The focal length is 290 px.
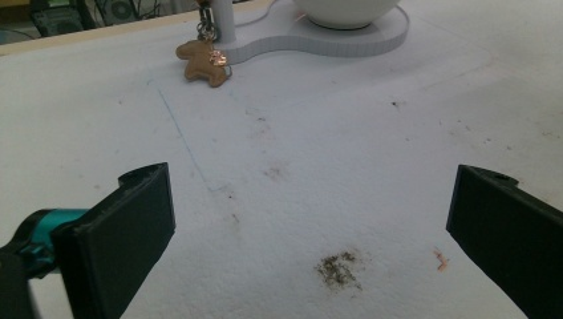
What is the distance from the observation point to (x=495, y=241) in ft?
0.237

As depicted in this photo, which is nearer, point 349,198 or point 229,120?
point 349,198

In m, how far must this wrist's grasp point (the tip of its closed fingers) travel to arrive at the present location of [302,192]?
0.070

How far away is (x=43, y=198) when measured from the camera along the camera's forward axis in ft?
0.573

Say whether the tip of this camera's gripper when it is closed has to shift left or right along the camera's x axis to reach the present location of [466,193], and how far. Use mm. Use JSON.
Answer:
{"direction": "right", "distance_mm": 42}

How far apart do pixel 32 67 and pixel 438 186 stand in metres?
0.369

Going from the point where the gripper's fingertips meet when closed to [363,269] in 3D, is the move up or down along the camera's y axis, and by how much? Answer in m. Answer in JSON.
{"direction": "down", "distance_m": 0.050}

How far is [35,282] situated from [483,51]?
423 mm

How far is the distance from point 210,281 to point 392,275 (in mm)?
93

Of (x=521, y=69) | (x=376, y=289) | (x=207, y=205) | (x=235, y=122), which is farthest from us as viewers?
(x=521, y=69)

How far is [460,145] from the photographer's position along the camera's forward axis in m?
0.213

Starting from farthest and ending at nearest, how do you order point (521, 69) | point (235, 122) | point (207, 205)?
point (521, 69) > point (235, 122) > point (207, 205)

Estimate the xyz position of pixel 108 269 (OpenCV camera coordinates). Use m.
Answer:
(-0.037, 0.023, 0.061)

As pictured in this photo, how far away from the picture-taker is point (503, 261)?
70 mm

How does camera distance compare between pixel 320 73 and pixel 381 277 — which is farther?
pixel 320 73

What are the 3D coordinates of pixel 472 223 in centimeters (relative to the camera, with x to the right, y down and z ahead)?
(5.3, 1.8, 8.0)

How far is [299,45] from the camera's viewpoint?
30.2cm

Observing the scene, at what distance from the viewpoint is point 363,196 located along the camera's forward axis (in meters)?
0.181

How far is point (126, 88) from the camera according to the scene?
0.253 meters

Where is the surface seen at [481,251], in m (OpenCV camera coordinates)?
(0.054, 0.025, 0.077)

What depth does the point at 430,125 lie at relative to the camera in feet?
0.747

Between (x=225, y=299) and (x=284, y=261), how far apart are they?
0.035 metres

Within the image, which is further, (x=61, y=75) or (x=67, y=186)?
(x=61, y=75)

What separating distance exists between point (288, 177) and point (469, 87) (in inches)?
7.98

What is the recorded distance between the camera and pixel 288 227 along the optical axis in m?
0.165

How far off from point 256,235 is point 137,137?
0.397 feet

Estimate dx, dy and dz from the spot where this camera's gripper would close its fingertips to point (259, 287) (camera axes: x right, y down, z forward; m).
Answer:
(-0.021, 0.056, 0.029)
